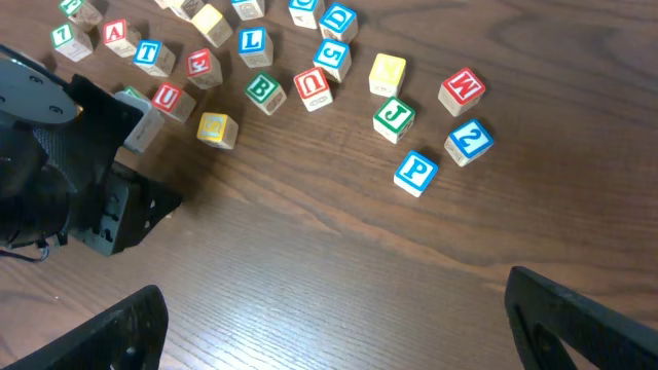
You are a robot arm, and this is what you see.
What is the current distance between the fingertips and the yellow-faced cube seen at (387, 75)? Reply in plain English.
The gap between the jaw tips and the yellow-faced cube seen at (387, 75) is about 11.2 inches.
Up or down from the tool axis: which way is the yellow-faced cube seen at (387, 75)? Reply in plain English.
To aim directly at the yellow-faced cube seen at (387, 75), the end effector must shift, in its own frame, up.
